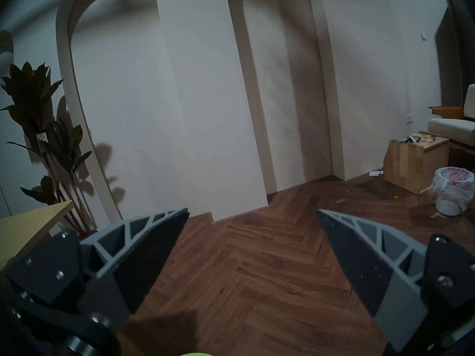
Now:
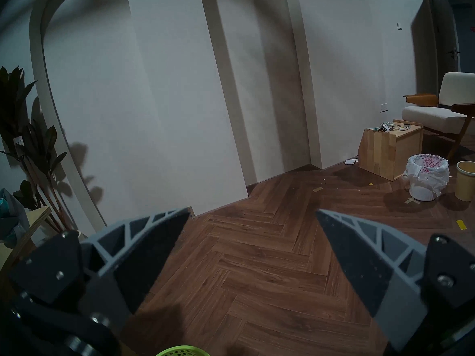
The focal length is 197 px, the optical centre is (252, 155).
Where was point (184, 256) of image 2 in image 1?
[201, 262]
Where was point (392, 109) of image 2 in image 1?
[417, 121]
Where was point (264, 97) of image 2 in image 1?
[287, 105]
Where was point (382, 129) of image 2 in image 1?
[408, 140]
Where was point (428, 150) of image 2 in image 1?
[455, 164]
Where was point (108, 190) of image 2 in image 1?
[130, 191]
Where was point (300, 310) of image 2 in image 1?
[320, 324]
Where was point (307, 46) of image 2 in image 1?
[332, 55]
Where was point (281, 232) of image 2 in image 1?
[302, 243]
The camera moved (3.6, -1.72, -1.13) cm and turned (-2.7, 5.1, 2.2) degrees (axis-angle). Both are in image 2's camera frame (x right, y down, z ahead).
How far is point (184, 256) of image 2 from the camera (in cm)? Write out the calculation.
Same point in image 1: (201, 262)
Lens distortion: too large to triangulate
Estimated depth ~ 120.9 cm
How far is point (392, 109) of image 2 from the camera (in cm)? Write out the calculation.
Same point in image 1: (417, 121)
Lens distortion: too large to triangulate
Estimated depth ~ 237.7 cm
